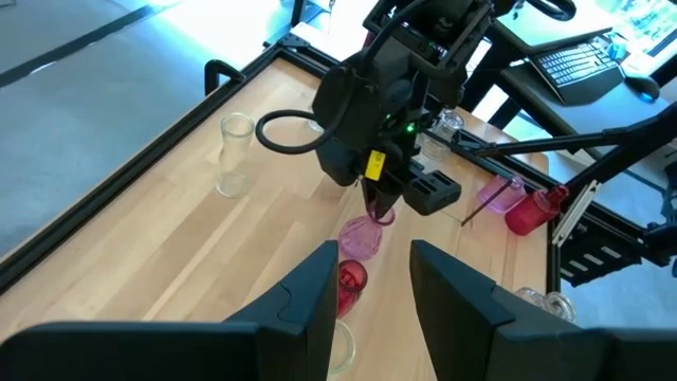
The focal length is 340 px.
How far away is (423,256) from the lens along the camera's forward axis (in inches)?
3.62

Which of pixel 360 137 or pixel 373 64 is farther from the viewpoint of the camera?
pixel 360 137

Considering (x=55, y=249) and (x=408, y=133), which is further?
(x=55, y=249)

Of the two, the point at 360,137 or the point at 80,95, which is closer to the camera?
the point at 360,137

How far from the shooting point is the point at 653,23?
2.800 m

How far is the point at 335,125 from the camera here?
283mm

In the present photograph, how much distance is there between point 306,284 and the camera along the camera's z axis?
0.073 m

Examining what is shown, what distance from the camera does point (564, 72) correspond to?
39.12 inches

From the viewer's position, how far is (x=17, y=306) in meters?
0.395

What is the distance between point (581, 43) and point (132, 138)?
5.945 feet

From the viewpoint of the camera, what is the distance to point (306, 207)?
1.930 ft

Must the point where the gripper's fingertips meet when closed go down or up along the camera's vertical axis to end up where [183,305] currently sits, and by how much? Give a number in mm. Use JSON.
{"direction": "down", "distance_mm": 128}

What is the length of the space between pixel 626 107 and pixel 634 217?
171.0 centimetres

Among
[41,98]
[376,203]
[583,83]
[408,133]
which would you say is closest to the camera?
[408,133]

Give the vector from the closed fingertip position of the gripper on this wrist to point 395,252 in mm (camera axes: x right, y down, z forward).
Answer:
(75, 75, 436)

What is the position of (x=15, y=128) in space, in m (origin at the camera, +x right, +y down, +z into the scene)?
(-1.352, -0.269, 1.403)

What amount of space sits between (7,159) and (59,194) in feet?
0.843

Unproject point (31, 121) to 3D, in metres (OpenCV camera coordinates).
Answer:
(-1.323, -0.308, 1.442)

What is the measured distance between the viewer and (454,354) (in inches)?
2.92

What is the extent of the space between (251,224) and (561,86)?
93.3cm

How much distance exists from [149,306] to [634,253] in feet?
3.207

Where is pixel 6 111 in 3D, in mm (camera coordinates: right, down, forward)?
(-1416, -346, 1434)

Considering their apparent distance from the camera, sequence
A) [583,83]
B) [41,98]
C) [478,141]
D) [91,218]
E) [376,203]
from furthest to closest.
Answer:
1. [41,98]
2. [583,83]
3. [478,141]
4. [91,218]
5. [376,203]

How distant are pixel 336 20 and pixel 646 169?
2754 millimetres

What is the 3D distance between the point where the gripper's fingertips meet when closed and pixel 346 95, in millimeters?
186

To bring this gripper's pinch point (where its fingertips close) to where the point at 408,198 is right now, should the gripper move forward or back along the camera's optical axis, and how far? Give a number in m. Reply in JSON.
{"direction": "forward", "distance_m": 0.234}

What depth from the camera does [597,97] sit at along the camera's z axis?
40.60 inches
